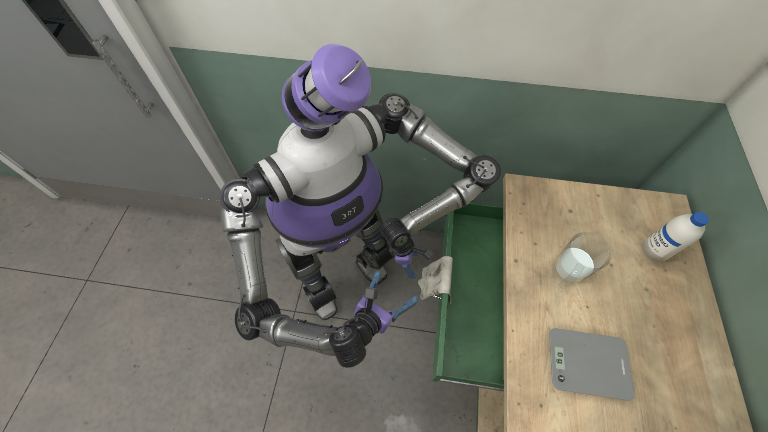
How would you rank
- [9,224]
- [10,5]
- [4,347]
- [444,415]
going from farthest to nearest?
[9,224] → [4,347] → [444,415] → [10,5]

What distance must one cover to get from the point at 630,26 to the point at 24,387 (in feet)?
9.664

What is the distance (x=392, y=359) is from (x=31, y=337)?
1.885 meters

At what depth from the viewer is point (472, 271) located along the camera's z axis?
1429mm

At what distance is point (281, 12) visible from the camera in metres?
1.250

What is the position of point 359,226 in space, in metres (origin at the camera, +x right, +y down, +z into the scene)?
(-0.083, 0.036, 1.330)

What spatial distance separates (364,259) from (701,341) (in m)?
1.334

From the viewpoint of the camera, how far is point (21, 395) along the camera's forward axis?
6.235ft

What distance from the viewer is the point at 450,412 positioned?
6.127 ft

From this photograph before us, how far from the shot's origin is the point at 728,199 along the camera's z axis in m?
1.229

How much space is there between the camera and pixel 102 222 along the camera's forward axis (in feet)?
7.807

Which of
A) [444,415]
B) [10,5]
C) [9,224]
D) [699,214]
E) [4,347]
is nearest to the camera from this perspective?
[699,214]

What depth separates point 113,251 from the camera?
2283 millimetres

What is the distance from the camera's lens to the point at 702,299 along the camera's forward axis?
4.005ft

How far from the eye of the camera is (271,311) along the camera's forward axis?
104.2 cm

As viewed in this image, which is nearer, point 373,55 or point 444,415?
point 373,55

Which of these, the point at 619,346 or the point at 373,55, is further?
the point at 373,55

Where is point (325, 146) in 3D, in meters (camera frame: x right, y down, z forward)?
(-0.156, -0.185, 1.039)

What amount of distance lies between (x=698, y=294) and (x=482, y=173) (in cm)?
80.3

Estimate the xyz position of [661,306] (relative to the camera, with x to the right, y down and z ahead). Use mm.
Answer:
(859, 280, 1209)

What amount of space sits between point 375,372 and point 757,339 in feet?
4.775

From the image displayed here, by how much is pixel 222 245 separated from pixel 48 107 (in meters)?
1.020

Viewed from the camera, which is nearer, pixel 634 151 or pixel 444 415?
pixel 634 151
